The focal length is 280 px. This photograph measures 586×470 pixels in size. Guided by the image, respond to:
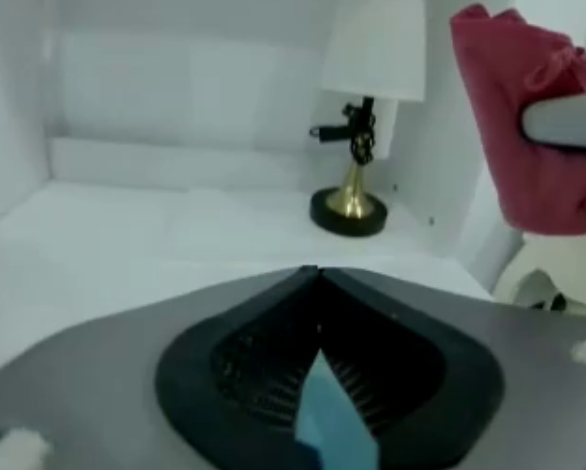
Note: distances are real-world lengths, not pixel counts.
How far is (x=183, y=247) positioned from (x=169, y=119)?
242mm

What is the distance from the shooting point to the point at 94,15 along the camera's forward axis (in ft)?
1.087

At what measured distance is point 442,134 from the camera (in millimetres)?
391

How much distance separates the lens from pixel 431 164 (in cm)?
43.2

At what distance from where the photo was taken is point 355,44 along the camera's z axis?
273mm

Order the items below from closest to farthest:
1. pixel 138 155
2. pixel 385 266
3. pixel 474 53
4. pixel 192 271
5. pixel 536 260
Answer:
pixel 474 53
pixel 192 271
pixel 385 266
pixel 138 155
pixel 536 260

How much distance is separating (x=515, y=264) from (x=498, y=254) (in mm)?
84

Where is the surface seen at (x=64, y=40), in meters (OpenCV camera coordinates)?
(-0.418, -0.300, 0.345)

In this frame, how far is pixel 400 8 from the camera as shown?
0.240 m

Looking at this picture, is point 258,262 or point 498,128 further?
point 258,262

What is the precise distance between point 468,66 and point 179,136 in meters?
0.477

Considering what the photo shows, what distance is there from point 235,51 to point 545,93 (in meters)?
0.454

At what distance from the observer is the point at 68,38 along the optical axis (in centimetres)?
34.5

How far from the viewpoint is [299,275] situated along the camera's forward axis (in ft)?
0.363

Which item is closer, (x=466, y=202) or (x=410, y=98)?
(x=410, y=98)

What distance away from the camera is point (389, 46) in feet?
0.861

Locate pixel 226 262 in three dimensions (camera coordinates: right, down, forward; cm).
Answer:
(-8.4, 3.6, 37.3)

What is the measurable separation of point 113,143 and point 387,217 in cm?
50.3

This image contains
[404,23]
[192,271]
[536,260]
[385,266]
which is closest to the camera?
[404,23]

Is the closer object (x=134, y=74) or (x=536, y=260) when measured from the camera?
(x=134, y=74)

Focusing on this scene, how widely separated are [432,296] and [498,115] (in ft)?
0.404

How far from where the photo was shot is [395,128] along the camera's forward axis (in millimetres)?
513

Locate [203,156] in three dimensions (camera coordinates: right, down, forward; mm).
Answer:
(-162, -132, 486)
